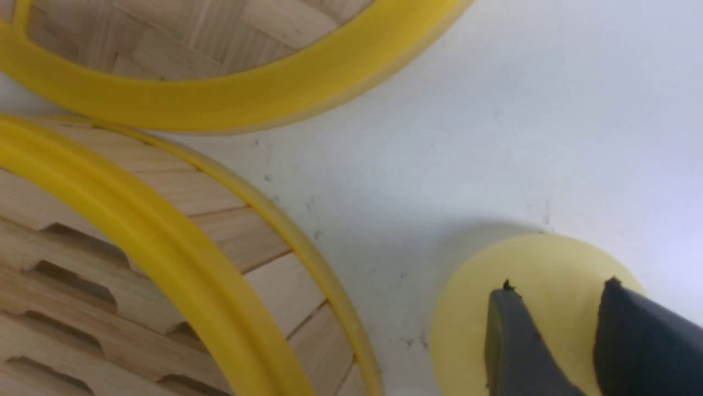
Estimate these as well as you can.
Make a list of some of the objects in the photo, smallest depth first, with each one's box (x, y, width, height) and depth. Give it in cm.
- bamboo steamer basket: [0, 116, 383, 280], 15.0 cm
- bamboo steamer basket: [0, 0, 473, 134], 15.3 cm

